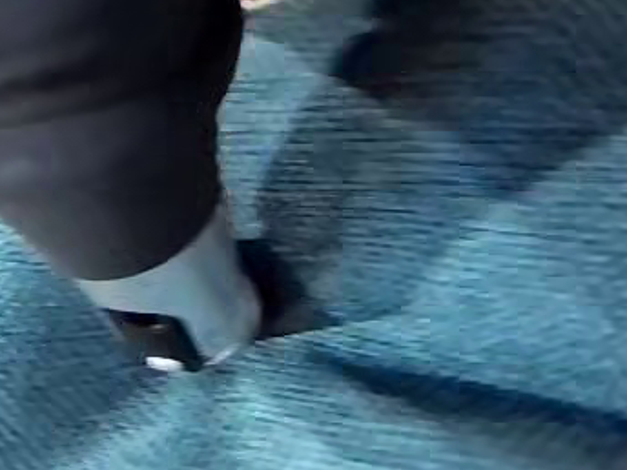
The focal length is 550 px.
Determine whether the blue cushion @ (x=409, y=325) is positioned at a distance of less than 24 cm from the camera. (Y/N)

Y

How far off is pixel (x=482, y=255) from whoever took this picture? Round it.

Approx. 10 cm

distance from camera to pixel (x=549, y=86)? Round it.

Approx. 10 cm

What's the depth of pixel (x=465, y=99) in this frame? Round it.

Approx. 11 cm

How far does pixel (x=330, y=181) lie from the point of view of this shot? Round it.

Approx. 11 cm

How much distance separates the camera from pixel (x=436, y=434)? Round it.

Approx. 9 cm

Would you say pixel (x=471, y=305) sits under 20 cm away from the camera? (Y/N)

Y

